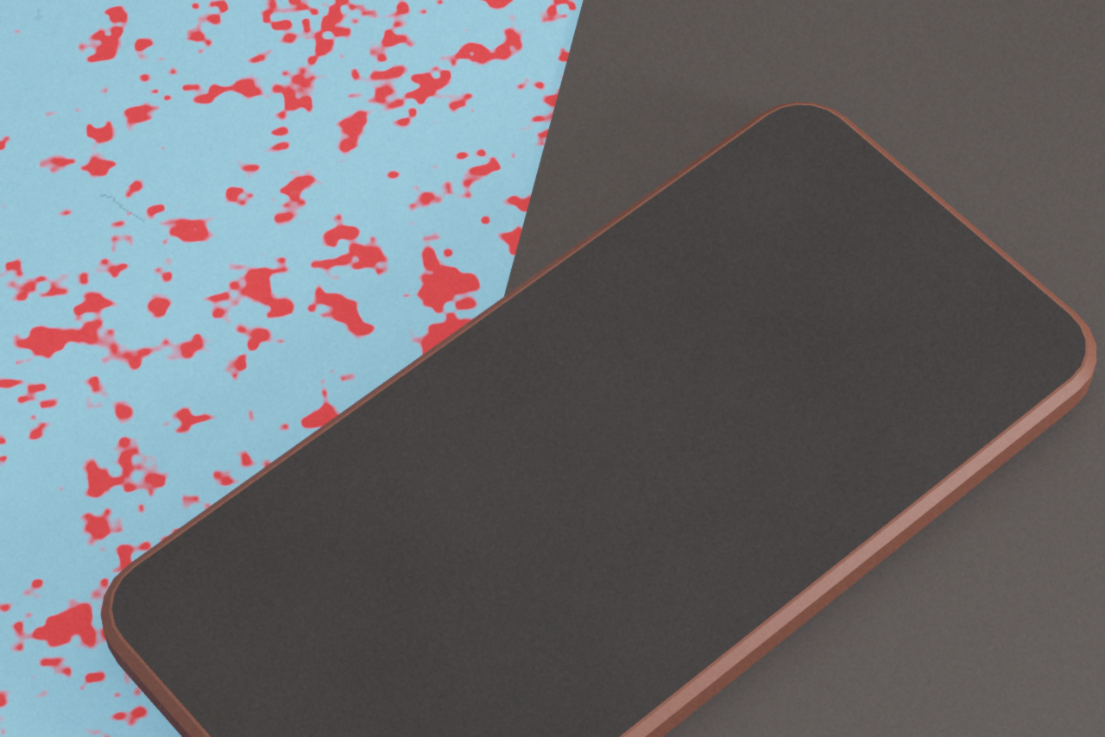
Roughly how far is the phone at (618, 465) from the spot at pixel (301, 469) in the actual scene?
50 mm

Range to the phone at (618, 465)?
462 mm

What's the distance to the spot at pixel (876, 698) from the camera position?
448 mm

